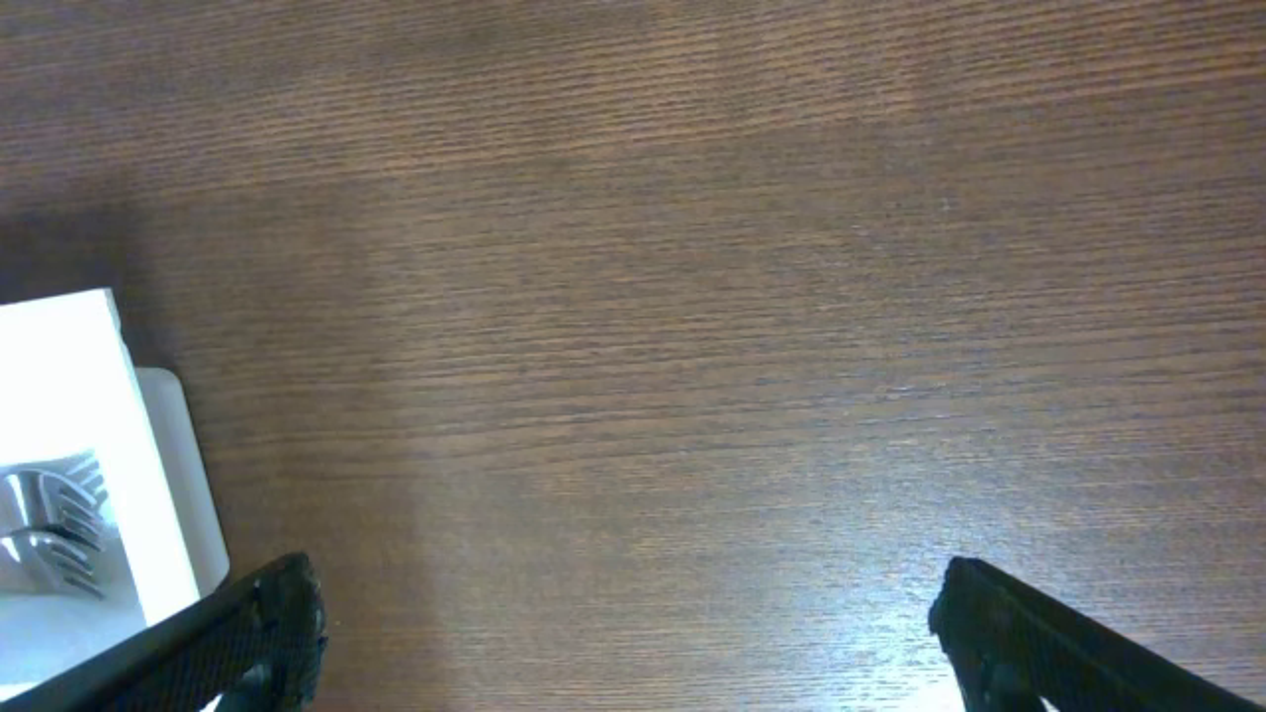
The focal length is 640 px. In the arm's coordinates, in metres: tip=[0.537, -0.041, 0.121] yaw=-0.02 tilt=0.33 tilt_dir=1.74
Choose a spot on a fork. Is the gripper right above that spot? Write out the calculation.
Fork: at (46, 566)
Spot straight below the gripper: (652, 416)
Offset right in the image: about -0.221 m
Offset up in the image: about -0.058 m
Image right, in the arm's axes = (cos(yaw), sin(yaw)) = (cos(-0.02), sin(-0.02)) = (1.000, -0.020)
Image up, in the arm's axes = (-sin(yaw), cos(yaw)) = (0.020, 1.000)
Move = offset right * image right + offset up * image up = -0.221 * (1.000, -0.020) + (-0.058) * (0.020, 1.000) = (-0.222, -0.054) m
New position = tip + move = (0.537, -0.041) + (-0.222, -0.054) = (0.315, -0.095) m
Length of the move = sqrt((-0.222)^2 + (-0.054)^2) = 0.228 m
Lined up (within 0.02 m)? 0.228 >= 0.02, so no
